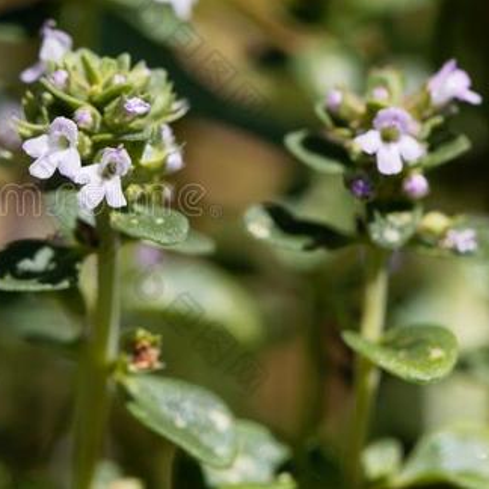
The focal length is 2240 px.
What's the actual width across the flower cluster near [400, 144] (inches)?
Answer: 0.6 inches
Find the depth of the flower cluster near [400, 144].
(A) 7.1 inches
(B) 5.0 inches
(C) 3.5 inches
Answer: A
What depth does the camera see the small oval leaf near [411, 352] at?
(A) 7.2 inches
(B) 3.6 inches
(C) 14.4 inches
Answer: A
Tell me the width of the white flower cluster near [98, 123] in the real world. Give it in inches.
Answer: 0.5 inches
